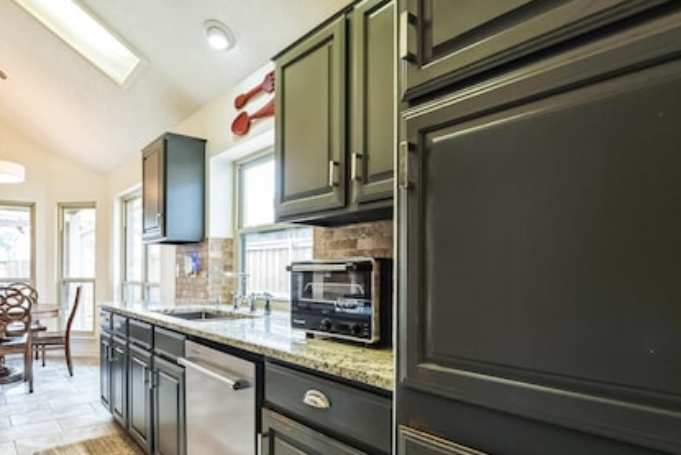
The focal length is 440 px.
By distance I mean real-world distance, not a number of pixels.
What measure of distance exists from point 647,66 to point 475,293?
44 centimetres

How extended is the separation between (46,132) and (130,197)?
1256 mm

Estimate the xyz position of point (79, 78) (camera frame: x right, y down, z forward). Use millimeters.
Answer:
(-2297, -1309, 3661)

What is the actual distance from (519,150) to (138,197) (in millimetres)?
5162

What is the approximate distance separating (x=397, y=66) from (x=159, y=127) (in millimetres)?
3423

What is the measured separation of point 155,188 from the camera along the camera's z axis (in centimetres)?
345

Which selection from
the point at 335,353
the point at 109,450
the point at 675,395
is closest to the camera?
the point at 675,395

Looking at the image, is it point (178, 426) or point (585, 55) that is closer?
point (585, 55)

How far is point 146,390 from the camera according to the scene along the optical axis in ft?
7.75

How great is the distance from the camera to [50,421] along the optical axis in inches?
120

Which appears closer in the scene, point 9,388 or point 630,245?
point 630,245

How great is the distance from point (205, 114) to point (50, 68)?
158 centimetres

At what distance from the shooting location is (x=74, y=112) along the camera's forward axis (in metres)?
4.27

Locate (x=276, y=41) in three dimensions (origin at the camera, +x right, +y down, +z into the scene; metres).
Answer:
(-0.39, -1.06, 2.62)

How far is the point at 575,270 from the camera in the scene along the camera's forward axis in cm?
80

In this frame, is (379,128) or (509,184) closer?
(509,184)

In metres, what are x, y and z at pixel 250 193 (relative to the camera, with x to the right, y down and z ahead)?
(-0.72, -0.26, 3.38)

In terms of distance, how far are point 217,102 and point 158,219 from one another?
1.02m

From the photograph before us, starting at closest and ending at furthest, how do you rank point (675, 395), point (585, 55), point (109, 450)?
point (675, 395)
point (585, 55)
point (109, 450)

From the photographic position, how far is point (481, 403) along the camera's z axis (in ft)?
2.91

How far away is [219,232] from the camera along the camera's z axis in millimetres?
3404

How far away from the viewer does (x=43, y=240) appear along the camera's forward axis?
5.47 m

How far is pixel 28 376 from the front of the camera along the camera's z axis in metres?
3.66
